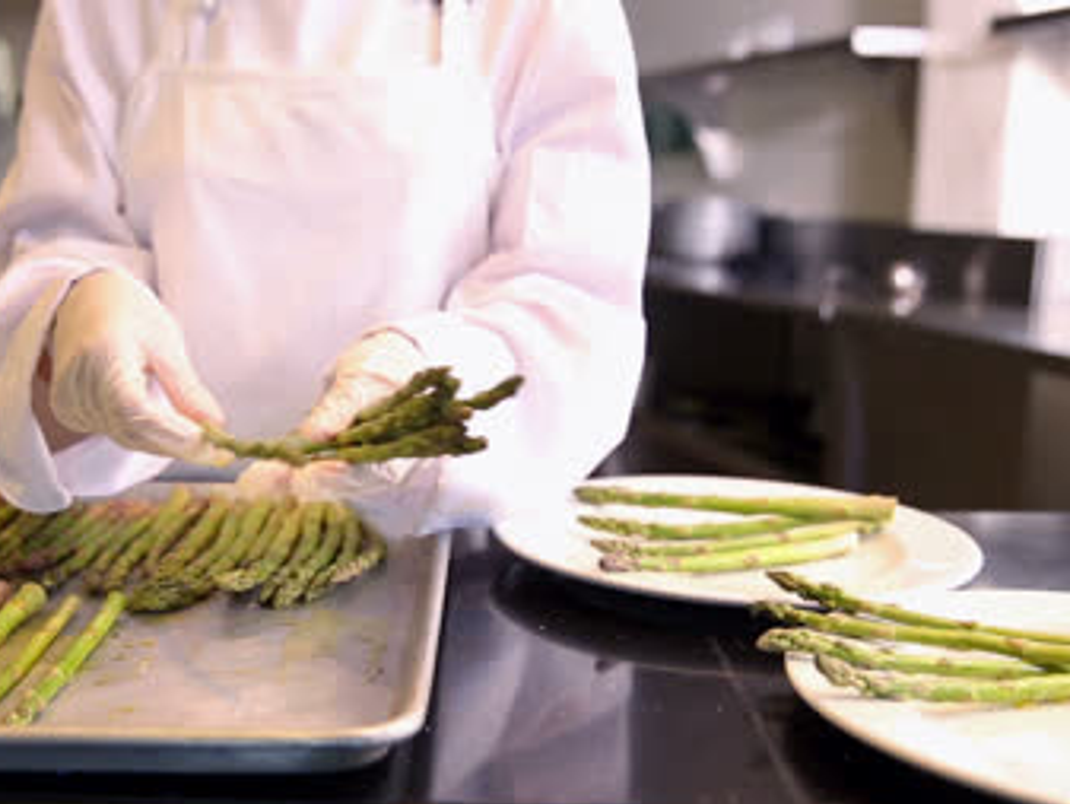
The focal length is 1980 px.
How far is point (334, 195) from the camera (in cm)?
152.8
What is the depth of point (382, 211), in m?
1.521
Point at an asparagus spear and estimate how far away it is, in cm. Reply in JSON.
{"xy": [989, 688], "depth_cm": 97.7}
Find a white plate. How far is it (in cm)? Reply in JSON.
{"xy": [858, 570], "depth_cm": 119.9}
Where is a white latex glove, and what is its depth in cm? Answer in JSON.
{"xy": [363, 481], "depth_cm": 120.2}
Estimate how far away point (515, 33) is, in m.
1.476
